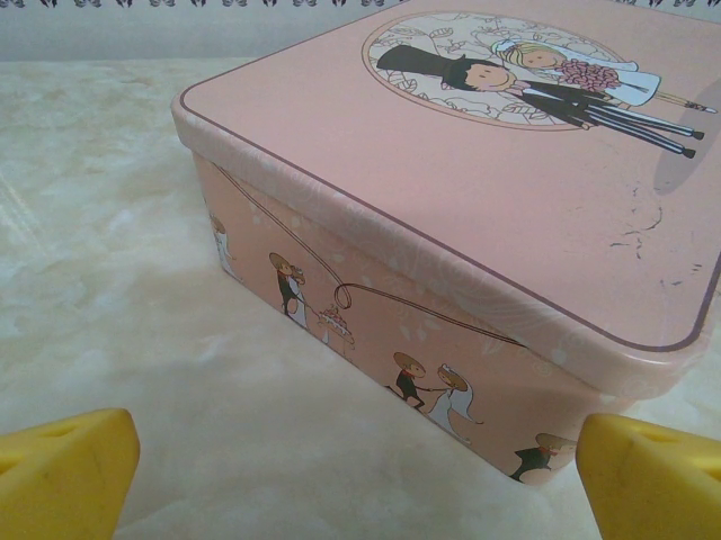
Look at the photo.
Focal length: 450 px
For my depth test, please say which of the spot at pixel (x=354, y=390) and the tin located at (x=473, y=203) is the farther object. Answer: the spot at pixel (x=354, y=390)
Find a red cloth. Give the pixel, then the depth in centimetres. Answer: not found
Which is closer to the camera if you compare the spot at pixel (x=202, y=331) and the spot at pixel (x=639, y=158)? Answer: the spot at pixel (x=639, y=158)
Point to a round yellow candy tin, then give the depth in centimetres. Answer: not visible
